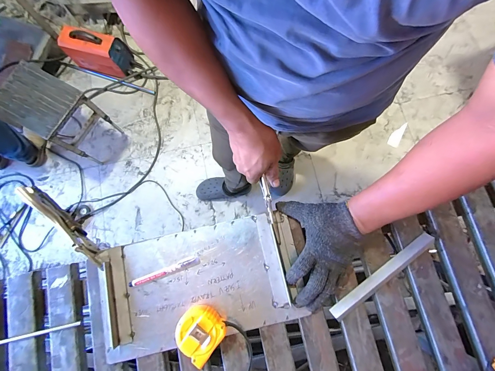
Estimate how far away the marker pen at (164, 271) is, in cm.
47.2
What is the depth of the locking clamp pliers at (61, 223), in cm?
47.4
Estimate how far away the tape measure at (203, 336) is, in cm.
44.0
